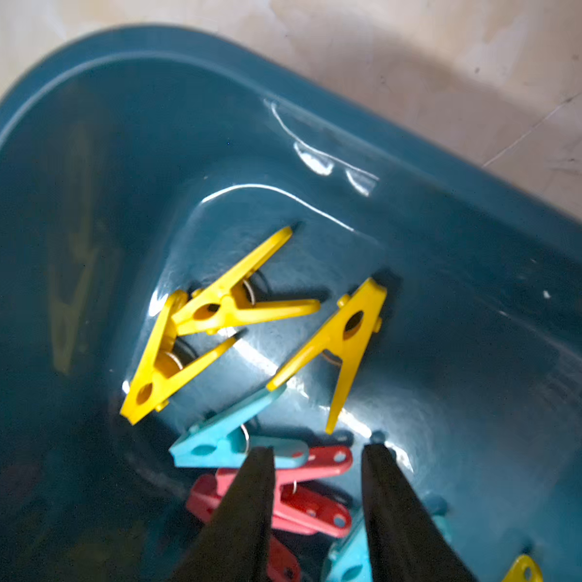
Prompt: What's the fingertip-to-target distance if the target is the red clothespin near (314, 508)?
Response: Close to 1.9 inches.

